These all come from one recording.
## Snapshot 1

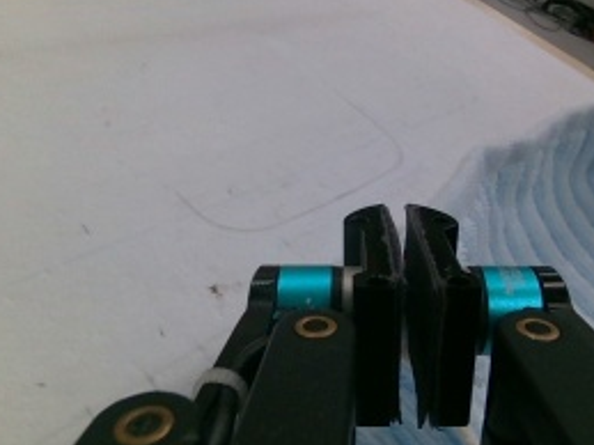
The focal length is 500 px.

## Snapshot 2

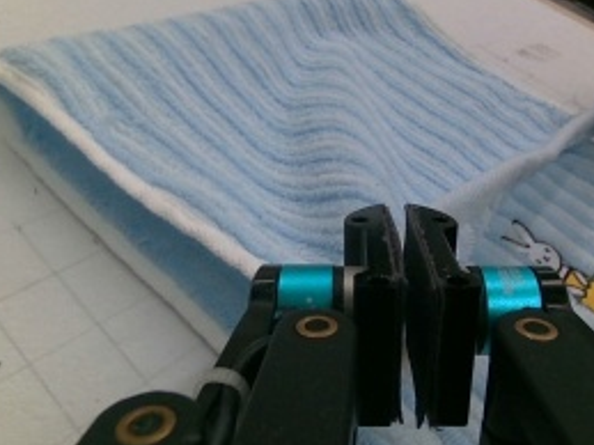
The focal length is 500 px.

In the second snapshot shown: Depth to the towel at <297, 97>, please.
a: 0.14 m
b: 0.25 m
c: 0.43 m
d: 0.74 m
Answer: b
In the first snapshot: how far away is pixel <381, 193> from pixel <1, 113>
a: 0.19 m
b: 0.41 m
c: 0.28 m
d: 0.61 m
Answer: a
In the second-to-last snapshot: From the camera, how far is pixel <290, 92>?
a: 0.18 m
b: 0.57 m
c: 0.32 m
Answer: c
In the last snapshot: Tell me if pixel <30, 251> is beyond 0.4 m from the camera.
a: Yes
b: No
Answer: b
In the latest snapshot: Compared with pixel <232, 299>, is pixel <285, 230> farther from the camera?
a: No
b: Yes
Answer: b
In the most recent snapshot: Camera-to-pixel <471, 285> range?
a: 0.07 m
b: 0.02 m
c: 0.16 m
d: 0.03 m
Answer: a
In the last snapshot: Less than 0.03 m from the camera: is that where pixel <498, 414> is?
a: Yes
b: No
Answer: b
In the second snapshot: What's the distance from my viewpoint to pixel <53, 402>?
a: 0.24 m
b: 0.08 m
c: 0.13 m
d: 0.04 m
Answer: c
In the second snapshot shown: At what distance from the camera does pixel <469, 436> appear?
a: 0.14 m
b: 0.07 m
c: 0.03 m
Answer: a
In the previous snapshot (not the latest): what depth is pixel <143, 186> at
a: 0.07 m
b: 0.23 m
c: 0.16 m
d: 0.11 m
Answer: b
